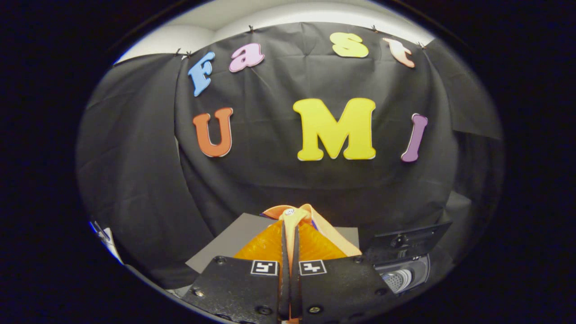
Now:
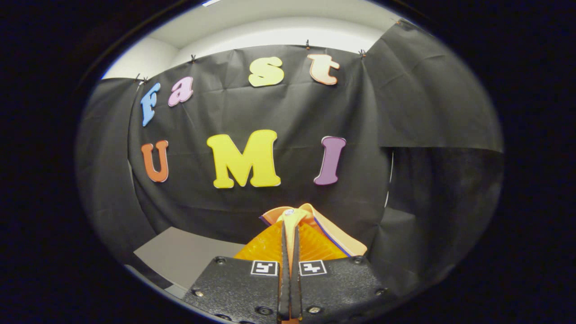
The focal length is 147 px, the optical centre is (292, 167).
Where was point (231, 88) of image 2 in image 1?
[313, 55]
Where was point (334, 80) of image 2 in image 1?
[412, 64]
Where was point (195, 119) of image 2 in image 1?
[273, 83]
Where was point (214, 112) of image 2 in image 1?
[299, 76]
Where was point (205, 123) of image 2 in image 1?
[287, 87]
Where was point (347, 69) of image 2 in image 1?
[417, 56]
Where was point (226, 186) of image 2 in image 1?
[313, 159]
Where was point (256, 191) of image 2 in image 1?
[346, 164]
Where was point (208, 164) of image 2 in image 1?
[291, 132]
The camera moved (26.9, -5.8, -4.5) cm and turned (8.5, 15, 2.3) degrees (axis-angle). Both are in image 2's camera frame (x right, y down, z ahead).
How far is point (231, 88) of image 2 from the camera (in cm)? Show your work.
Same point in image 1: (313, 55)
Lens distortion: too large to triangulate
Estimated depth: about 63.3 cm
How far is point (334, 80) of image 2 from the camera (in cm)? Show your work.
Same point in image 1: (412, 64)
Lens distortion: too large to triangulate
Estimated depth: about 64.3 cm
